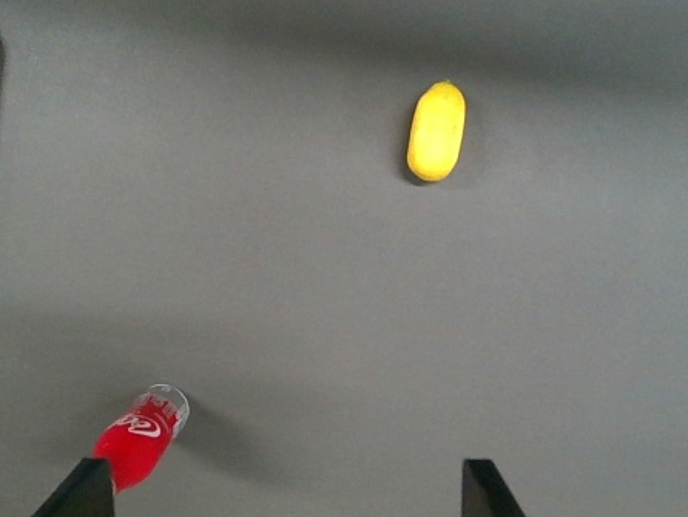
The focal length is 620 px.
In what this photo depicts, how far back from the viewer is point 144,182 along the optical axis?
0.561m

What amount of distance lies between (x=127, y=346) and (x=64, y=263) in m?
0.099

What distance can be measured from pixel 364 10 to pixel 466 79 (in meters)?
0.110

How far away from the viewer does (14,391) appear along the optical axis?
1.926ft

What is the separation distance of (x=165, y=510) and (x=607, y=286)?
48.2 centimetres

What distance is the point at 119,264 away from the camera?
57.0cm

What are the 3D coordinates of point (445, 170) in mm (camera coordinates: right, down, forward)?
(85, -74, 521)

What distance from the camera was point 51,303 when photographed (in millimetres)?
575

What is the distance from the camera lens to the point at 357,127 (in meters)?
0.560

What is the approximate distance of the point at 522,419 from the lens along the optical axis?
606mm

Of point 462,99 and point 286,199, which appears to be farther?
point 286,199

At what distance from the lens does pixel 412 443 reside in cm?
60.5

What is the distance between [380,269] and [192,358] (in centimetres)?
20.1

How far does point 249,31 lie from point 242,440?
38.6 centimetres

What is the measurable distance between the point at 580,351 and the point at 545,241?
0.113m

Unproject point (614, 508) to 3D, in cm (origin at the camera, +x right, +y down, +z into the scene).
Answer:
(27.0, 25.1, 62.6)

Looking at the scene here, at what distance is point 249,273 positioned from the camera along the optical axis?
576mm

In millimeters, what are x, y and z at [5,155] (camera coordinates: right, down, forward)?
(-313, -96, 558)

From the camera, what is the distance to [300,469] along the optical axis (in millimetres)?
605
